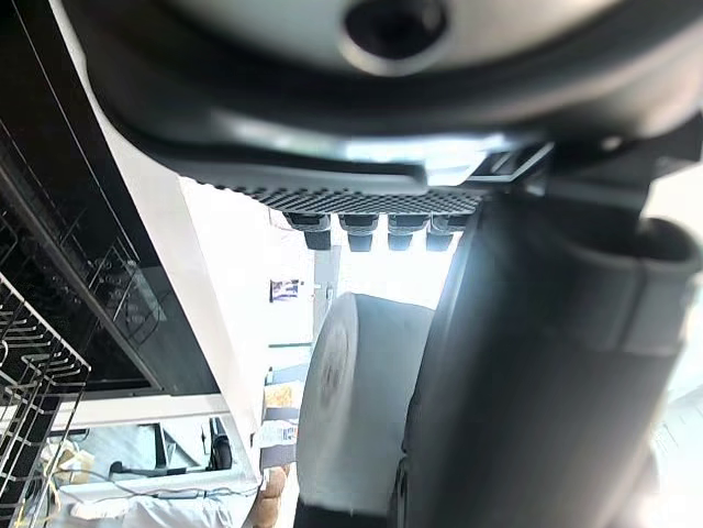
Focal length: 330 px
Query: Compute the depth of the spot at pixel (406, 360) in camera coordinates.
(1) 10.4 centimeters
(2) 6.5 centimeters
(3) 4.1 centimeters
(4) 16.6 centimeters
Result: 1
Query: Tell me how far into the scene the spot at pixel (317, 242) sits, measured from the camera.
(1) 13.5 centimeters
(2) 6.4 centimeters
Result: 1
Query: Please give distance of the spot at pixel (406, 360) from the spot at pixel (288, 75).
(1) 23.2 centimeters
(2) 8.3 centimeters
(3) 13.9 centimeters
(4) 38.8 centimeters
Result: 2
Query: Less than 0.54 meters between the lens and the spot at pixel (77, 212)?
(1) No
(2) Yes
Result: 2
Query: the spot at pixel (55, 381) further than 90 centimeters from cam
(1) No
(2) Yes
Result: 1
